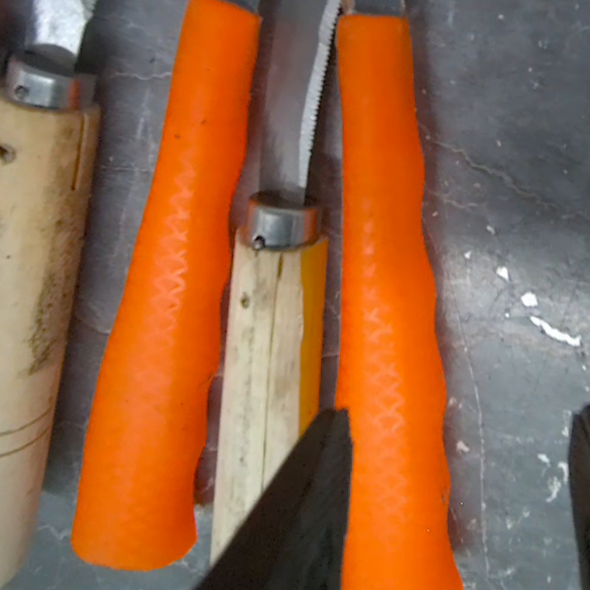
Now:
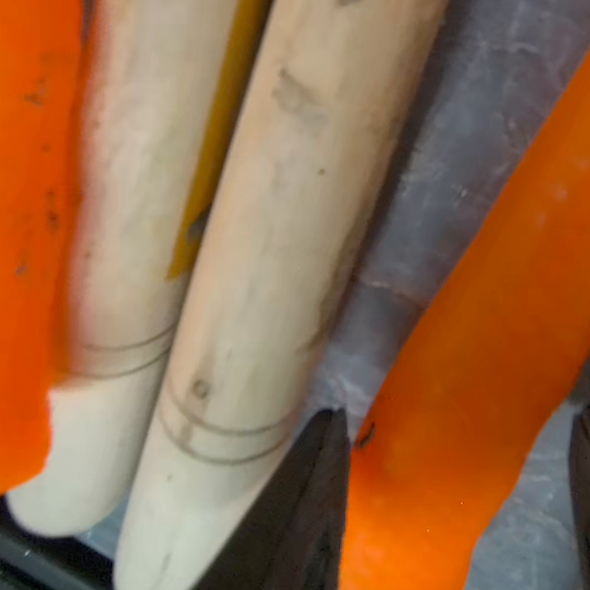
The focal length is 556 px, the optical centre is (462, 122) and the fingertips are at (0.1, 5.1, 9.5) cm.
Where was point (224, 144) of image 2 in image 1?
out of view
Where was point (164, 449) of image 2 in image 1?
out of view
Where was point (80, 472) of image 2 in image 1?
out of view
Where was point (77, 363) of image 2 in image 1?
out of view
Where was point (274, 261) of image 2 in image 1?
out of view
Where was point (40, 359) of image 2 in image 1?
out of view
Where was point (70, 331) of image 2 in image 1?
out of view
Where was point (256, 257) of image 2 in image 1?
out of view
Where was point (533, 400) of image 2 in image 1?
[183, 386]
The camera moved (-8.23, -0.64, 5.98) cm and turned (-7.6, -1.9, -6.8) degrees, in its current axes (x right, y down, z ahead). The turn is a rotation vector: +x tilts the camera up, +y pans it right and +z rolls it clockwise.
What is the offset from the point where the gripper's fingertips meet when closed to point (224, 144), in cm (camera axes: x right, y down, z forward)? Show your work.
Match in image 1: out of view, so can't triangulate
Depth ~ 8.2 cm
Right of the camera = (x - centre x) * depth / focal length = (224 - 462) * 8.2 / 556 = -3.5 cm
Down from the camera = (y - centre y) * depth / focal length = (144 - 122) * 8.2 / 556 = 0.3 cm
From the fingertips = (right, down, depth) - fingertips = (-3.5, 0.3, 8.2) - (0.1, 5.1, 9.5) = (-3.6, -4.8, -1.3) cm
Between the fingers? no
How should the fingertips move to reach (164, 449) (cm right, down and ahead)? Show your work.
Match in image 1: out of view, so can't triangulate
Depth ~ 8.9 cm
Right of the camera ~ -4.8 cm
Down from the camera ~ 4.9 cm
From the fingertips = (right, down, depth) - fingertips = (-4.8, 4.9, 8.9) - (0.1, 5.1, 9.5) = (-4.9, -0.2, -0.6) cm
Between the fingers? maybe
